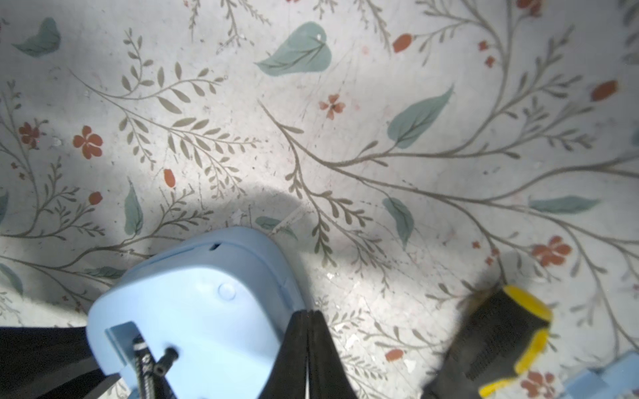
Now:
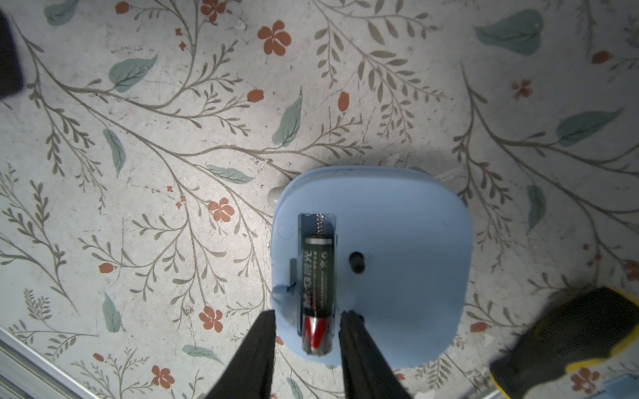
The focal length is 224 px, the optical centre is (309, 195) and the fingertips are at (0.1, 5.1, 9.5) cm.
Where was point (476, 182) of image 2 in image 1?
[327, 213]
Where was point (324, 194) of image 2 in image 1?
[123, 304]
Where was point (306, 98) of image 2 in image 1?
[136, 186]
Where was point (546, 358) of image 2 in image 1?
[459, 384]
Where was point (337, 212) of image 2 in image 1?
[137, 319]
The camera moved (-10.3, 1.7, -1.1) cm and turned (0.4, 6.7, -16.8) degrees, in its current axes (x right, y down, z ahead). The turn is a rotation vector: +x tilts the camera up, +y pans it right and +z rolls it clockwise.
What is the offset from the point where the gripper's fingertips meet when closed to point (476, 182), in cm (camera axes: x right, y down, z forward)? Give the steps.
In image 1: (327, 213)
Lens distortion: small
With the camera's turn undone = (327, 213) rotated by (-0.4, -6.7, 16.8) degrees = (295, 215)
Parallax in x = 295 - 476 = -181 px
Pixels from centre = 295 - 309 = -14 px
Depth = (focal length * move right - pixels from centre * move ahead) / parallax = (224 * (-10.3) - (-14) * (-1.1)) / (-181) = (-2307.2 - 15.4) / (-181) = -2322.6 / (-181) = 12.8 cm
Right of the camera = (x - centre x) * depth / focal length = (476 - 309) * 12.8 / 224 = 9.5 cm
Down from the camera = (y - centre y) * depth / focal length = (182 - 195) * 12.8 / 224 = -0.7 cm
Offset = (right, down, depth) - fingertips = (9.5, -0.7, 12.8) - (0.1, 5.1, 9.5) = (9.4, -5.8, 3.3) cm
If I closed now, would that point be between the fingertips? no
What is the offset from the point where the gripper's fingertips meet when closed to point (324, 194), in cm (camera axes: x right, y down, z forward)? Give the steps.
In image 1: (123, 304)
Lens distortion: small
With the camera's turn undone = (123, 304) rotated by (-0.4, -6.7, 16.8) degrees = (45, 250)
Parallax in x = 45 - 324 = -279 px
Pixels from centre = 45 - 309 = -264 px
Depth = (focal length * move right - pixels from centre * move ahead) / parallax = (224 * (-10.3) - (-264) * (-1.1)) / (-279) = (-2307.2 - 290.4) / (-279) = -2597.6 / (-279) = 9.3 cm
Right of the camera = (x - centre x) * depth / focal length = (324 - 309) * 9.3 / 224 = 0.6 cm
Down from the camera = (y - centre y) * depth / focal length = (194 - 195) * 9.3 / 224 = 0.0 cm
Offset = (right, down, depth) - fingertips = (0.6, 0.0, 9.3) - (0.1, 5.1, 9.5) = (0.5, -5.1, -0.2) cm
If I closed now, would that point be between the fingertips? no
